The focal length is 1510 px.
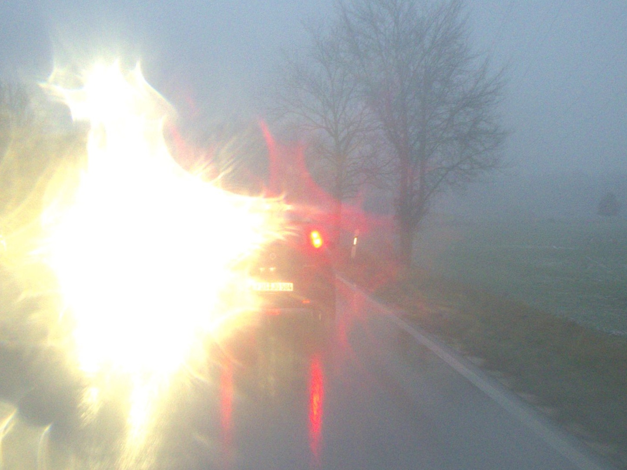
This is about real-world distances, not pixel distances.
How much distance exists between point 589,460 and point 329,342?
9.55 m

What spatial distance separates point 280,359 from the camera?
61.4 feet

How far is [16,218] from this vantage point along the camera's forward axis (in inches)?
1596

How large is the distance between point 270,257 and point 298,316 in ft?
2.68

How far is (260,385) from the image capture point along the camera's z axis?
1863cm

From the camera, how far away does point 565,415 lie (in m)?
11.5

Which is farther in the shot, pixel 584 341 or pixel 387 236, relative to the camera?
pixel 387 236

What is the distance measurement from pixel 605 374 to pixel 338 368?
542 centimetres

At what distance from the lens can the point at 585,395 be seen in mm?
11758

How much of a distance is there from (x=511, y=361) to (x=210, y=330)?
471 cm

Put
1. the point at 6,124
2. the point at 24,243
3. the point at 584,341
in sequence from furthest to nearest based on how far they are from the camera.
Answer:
the point at 6,124 → the point at 24,243 → the point at 584,341

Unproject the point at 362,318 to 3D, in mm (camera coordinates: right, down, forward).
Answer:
(603, 1016, 18663)

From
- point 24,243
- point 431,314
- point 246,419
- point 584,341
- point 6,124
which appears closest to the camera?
point 584,341

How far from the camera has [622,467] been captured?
367 inches

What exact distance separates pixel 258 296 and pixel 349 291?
1134 millimetres

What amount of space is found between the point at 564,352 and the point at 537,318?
320 cm

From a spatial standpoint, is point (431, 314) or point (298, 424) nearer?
point (298, 424)

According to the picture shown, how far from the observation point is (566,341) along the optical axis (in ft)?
56.1

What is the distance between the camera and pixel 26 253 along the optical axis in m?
40.6

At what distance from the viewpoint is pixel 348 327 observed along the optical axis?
61.4 ft

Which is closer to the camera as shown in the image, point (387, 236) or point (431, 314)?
point (431, 314)

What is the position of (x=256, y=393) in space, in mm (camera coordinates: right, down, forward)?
(-701, 1939, 18659)

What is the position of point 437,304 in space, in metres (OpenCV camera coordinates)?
(1.87, 1.04, 22.88)
